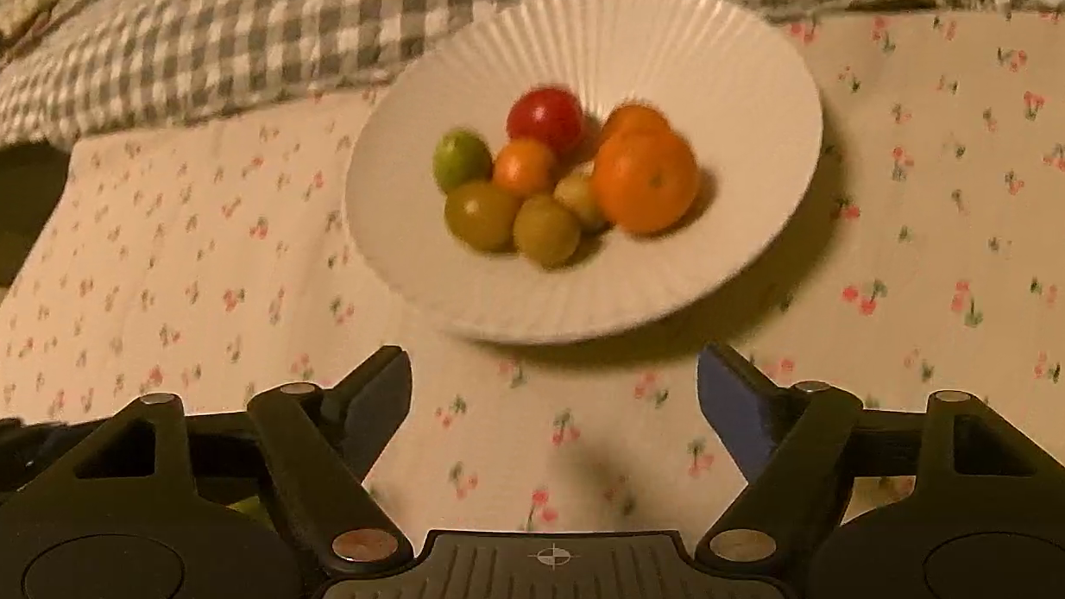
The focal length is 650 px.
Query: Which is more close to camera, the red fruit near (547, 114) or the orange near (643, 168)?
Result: orange
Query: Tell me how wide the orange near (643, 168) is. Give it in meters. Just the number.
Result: 0.041
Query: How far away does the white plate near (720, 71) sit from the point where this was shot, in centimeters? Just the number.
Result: 29.2
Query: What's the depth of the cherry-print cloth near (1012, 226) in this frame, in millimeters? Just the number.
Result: 225
